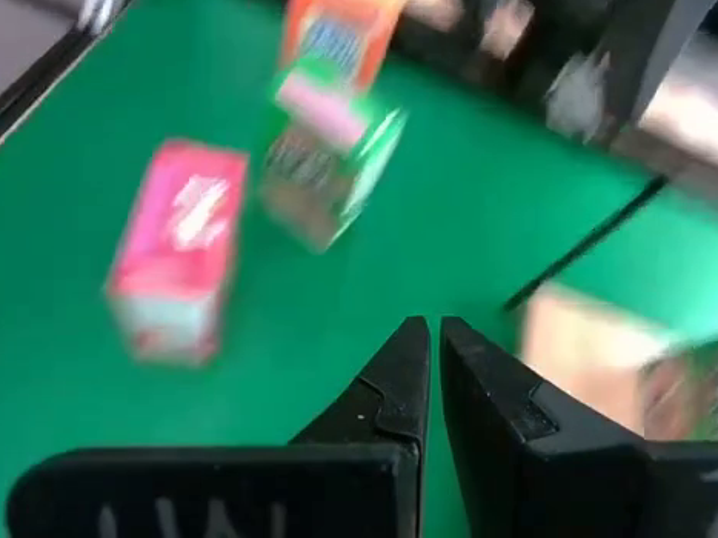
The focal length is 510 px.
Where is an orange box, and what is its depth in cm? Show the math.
Location: (342, 20)
Edge pixels: (287, 23), (389, 37)
Span in pixels = sqrt((389 - 287)**2 + (37 - 23)**2) = 103 px
Actual span ~ 7.4 cm
Distance from the camera = focal length * actual span / span in pixels = 510 * 7.4 / 103 = 36.6 cm
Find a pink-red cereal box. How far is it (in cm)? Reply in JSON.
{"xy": [174, 262], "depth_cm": 21.5}
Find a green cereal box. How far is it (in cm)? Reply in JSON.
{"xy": [339, 129], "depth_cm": 27.9}
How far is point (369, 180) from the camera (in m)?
0.320
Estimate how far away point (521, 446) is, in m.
0.060
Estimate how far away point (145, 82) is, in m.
0.397
